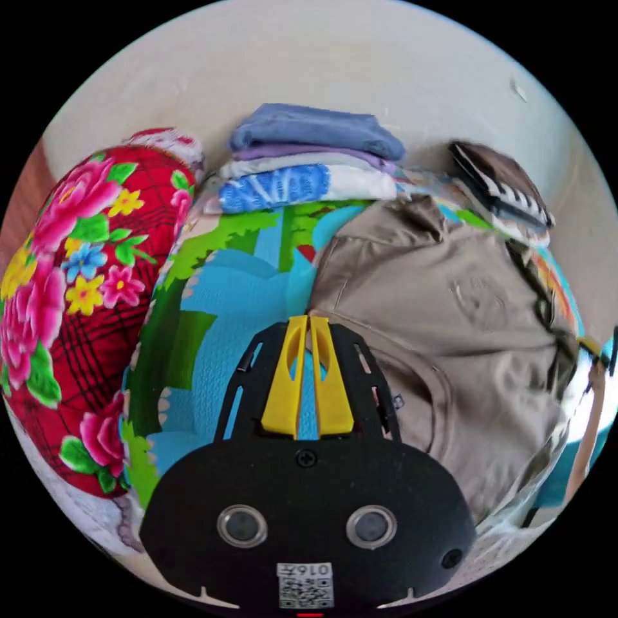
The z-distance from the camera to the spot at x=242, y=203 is 13.6 inches.
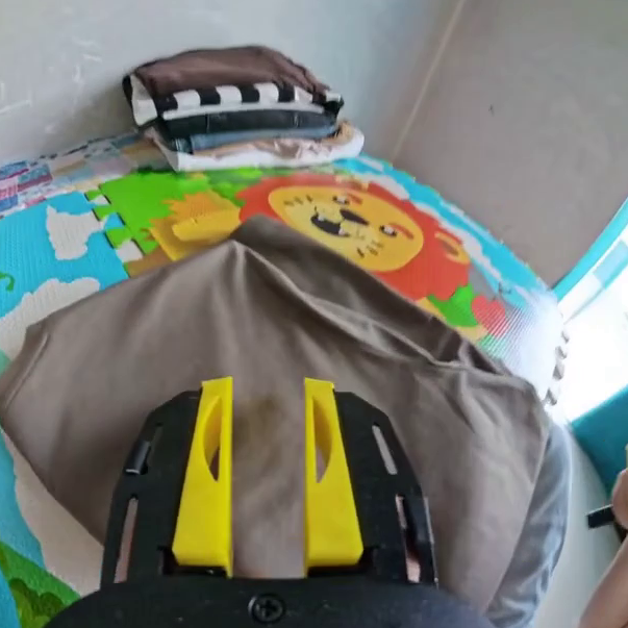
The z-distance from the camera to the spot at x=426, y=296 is 16.4 inches.
